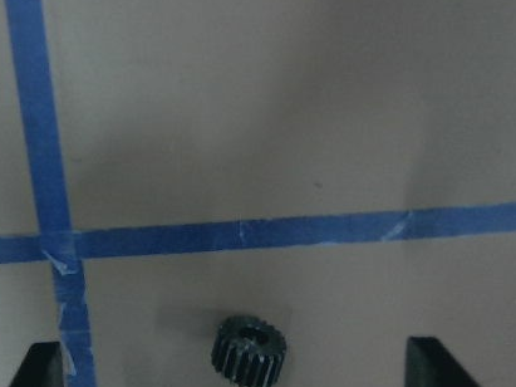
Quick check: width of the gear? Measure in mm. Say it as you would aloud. twenty-two millimetres
